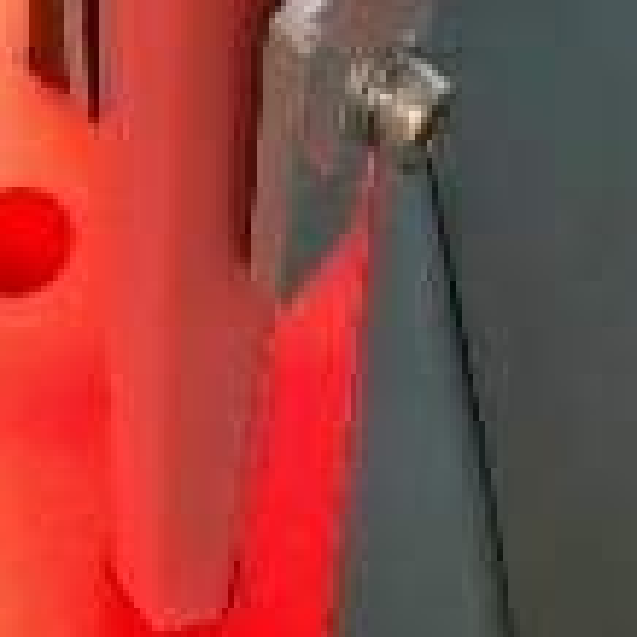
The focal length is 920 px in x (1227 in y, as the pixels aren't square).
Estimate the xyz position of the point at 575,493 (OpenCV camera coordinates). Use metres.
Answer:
(0.077, 0.041, 0.296)

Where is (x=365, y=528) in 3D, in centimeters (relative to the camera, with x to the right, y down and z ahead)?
(1.4, 5.2, 30.6)

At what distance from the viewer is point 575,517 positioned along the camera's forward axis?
0.960ft

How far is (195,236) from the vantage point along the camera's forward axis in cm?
14.7

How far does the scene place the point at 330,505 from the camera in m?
0.250

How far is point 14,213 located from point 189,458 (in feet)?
0.455

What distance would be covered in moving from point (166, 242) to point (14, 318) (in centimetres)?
13.3

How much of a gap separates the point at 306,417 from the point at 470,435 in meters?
0.090

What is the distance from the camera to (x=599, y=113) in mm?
345

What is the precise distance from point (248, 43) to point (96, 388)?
14.5 centimetres

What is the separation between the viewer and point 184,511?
19.5 cm

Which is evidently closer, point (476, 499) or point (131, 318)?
point (131, 318)

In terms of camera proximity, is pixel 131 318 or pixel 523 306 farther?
pixel 523 306

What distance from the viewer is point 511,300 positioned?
34.2 cm

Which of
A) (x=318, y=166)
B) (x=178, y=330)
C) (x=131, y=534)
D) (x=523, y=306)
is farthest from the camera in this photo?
(x=523, y=306)

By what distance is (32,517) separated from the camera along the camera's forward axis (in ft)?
0.758

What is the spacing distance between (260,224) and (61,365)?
0.133 meters

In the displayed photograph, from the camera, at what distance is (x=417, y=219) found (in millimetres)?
382

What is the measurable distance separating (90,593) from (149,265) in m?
0.097

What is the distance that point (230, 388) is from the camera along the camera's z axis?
17.6cm

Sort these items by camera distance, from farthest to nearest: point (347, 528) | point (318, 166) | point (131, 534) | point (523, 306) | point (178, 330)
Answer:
point (523, 306) → point (347, 528) → point (131, 534) → point (178, 330) → point (318, 166)

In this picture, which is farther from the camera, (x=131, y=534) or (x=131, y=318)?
(x=131, y=534)

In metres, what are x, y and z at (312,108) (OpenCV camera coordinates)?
(-0.001, -0.021, 0.124)
